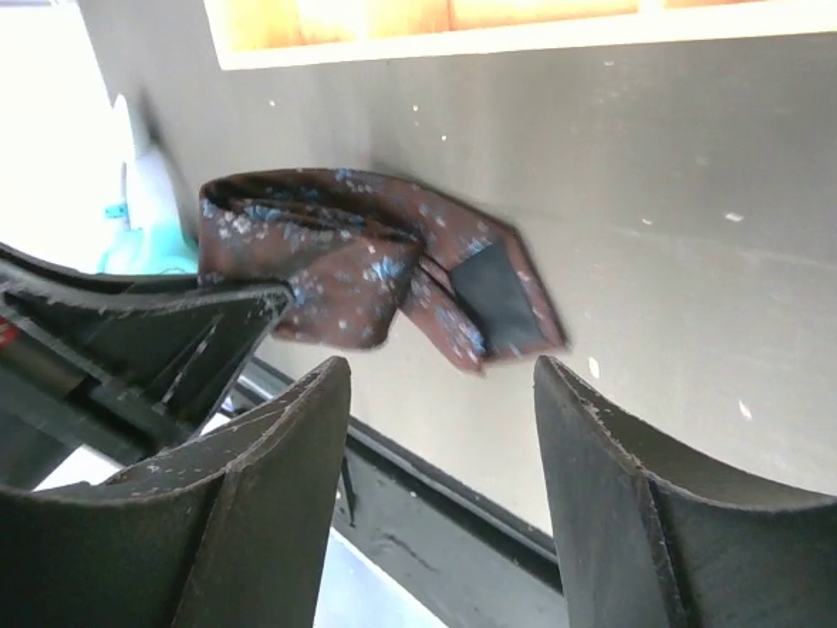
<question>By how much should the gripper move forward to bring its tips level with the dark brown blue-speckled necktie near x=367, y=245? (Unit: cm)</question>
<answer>Something like 10.4 centimeters.</answer>
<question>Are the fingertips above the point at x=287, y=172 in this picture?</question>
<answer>No.</answer>
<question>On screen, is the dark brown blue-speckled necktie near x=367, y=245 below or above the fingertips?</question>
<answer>The dark brown blue-speckled necktie near x=367, y=245 appears above the fingertips in the photo.</answer>
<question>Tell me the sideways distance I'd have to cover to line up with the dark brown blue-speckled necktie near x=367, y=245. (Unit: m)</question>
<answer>Roughly 0.037 meters to the left for the dark brown blue-speckled necktie near x=367, y=245.</answer>
